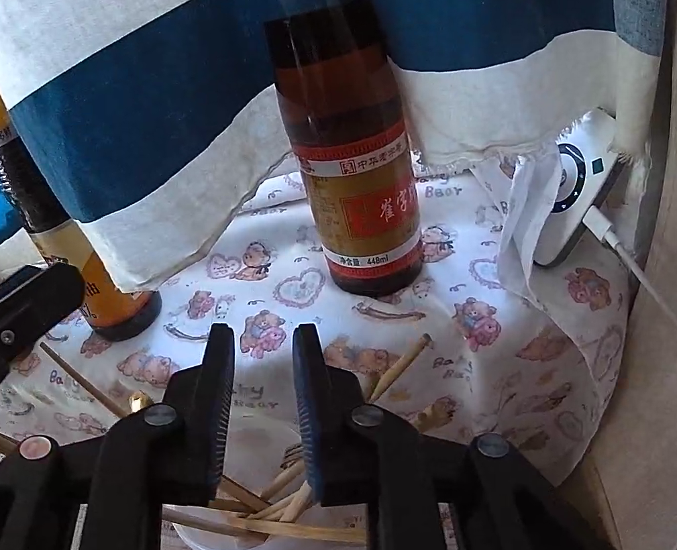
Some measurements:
The z-distance from the camera to the spot at pixel (116, 31) is 123 mm.
From the viewpoint of this photo, the spot at pixel (406, 67) is 168 mm away.
The camera sees the spot at pixel (467, 158) at a depth of 190 mm.
Between the spot at pixel (232, 546) and the spot at pixel (313, 352), the one that lies farther from the camera is the spot at pixel (232, 546).
